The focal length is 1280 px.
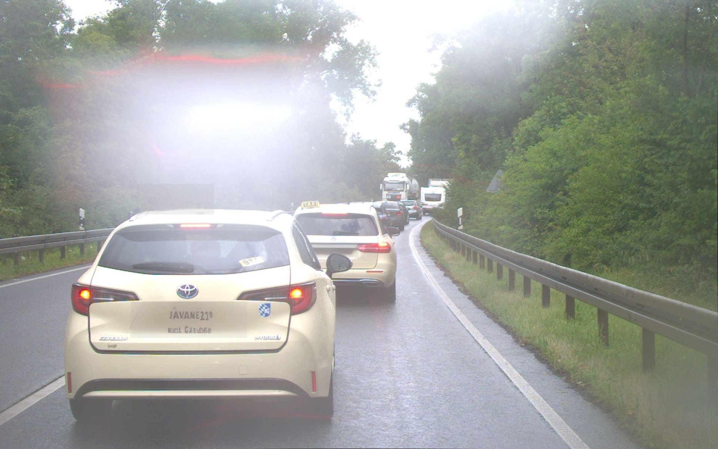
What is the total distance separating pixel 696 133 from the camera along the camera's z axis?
25.3 metres

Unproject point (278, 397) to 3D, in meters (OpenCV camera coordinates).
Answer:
(-0.47, 1.07, 7.77)

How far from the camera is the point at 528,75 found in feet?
203

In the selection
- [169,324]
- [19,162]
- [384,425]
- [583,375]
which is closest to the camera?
[169,324]

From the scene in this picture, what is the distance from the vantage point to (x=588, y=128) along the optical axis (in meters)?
36.0

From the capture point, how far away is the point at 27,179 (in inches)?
1493

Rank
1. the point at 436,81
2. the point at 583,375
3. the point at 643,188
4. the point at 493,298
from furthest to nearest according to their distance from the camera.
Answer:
1. the point at 436,81
2. the point at 643,188
3. the point at 493,298
4. the point at 583,375

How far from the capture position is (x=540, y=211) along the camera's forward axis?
34937 millimetres

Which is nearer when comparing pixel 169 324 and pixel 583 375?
pixel 169 324

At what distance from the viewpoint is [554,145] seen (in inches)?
1453

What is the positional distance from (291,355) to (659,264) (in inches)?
673

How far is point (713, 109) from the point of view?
22.6 m

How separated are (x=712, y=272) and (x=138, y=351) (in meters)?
16.5

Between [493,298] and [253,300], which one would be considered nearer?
[253,300]

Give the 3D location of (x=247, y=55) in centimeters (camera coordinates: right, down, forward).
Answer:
(-602, -903, 7073)

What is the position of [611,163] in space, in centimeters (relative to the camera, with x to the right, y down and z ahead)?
(541, -118, 2713)

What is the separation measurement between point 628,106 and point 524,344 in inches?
769

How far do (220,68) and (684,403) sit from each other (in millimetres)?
57890

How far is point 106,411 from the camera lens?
315 inches

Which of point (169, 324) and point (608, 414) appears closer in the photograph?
point (169, 324)

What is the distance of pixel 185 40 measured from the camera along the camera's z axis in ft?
235

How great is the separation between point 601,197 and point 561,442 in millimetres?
19656

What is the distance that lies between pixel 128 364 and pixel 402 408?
2546mm
